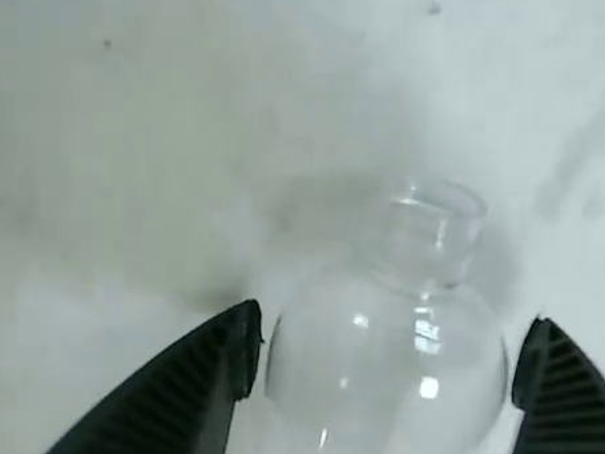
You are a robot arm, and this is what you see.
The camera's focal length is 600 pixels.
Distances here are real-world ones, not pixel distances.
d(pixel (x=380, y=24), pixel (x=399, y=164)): 3.0 cm.
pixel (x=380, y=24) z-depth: 12.7 cm.
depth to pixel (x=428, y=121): 13.4 cm.
